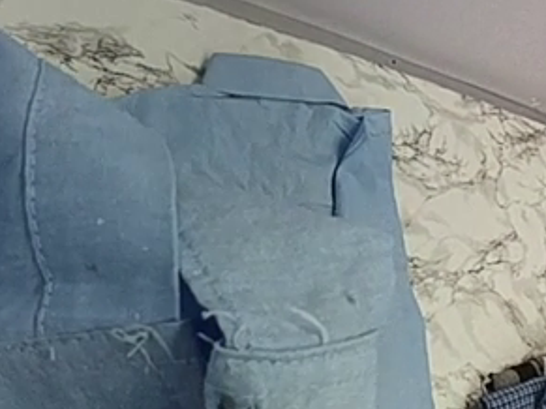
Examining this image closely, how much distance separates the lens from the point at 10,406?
121 millimetres

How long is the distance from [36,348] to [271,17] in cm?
51.9

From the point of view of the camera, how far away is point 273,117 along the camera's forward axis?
1.732 ft

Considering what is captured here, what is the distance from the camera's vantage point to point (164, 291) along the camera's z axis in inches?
5.09

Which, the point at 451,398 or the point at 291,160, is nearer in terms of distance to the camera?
the point at 291,160

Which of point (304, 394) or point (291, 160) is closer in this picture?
point (304, 394)

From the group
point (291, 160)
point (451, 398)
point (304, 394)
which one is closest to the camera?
point (304, 394)

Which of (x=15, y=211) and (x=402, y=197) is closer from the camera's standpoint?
(x=15, y=211)

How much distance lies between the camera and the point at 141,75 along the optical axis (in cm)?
48.6

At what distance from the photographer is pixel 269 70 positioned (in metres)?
0.545

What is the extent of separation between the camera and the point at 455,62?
2.443 ft

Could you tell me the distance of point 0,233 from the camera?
124 mm

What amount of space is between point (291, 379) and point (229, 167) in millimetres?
392

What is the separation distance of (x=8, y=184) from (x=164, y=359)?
48 mm

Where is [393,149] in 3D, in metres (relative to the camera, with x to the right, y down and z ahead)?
(0.124, -0.056, 0.645)

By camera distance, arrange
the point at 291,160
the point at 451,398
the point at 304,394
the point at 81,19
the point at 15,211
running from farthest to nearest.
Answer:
the point at 451,398 > the point at 291,160 > the point at 81,19 > the point at 15,211 > the point at 304,394

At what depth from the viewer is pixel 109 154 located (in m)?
0.132

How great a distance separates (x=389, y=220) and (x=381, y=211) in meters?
0.015

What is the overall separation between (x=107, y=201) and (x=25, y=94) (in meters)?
0.029

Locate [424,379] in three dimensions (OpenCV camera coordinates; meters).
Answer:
(0.142, 0.166, 0.571)

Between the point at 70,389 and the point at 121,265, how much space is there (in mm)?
28

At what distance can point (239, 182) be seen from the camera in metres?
0.485

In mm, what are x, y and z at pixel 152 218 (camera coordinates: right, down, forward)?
(-25, 3, 130)
